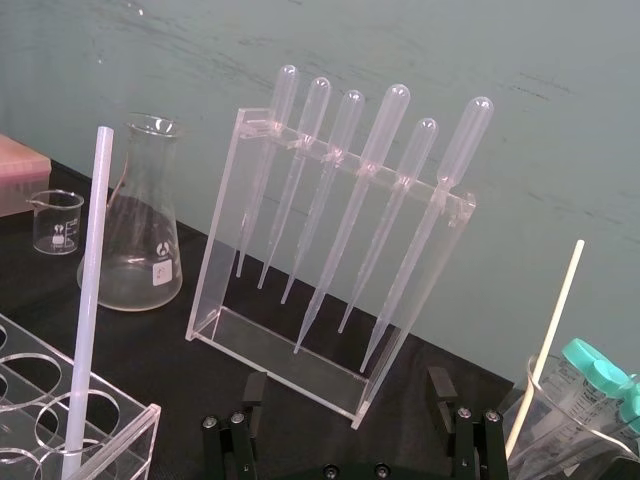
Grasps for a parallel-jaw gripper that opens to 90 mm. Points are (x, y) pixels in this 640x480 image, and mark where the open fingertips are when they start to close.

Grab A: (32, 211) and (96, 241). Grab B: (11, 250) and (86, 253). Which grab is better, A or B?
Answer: A

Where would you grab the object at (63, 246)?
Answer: [[14, 227], [94, 229]]

